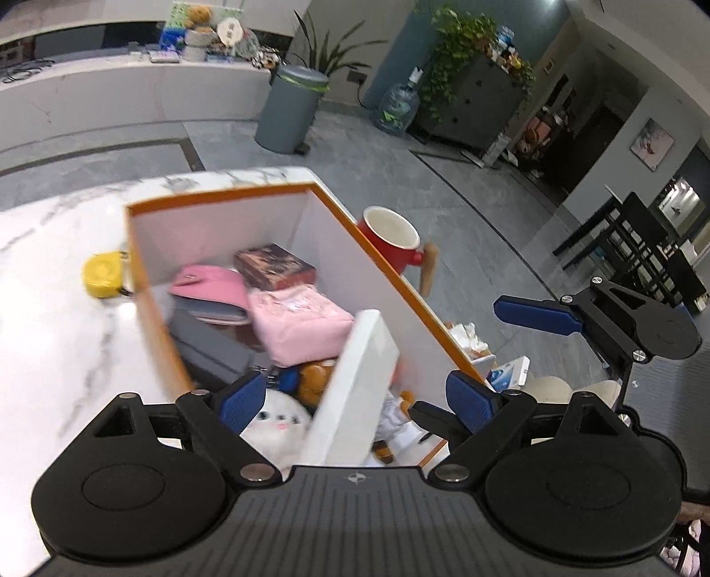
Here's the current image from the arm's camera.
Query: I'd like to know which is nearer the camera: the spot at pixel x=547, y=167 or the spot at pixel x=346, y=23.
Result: The spot at pixel x=346, y=23.
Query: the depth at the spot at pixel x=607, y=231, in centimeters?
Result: Around 183.0 centimeters.
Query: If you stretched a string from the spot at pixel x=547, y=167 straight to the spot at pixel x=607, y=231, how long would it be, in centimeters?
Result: Around 266.2 centimeters.
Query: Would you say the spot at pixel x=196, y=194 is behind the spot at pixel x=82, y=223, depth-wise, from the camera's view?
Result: no
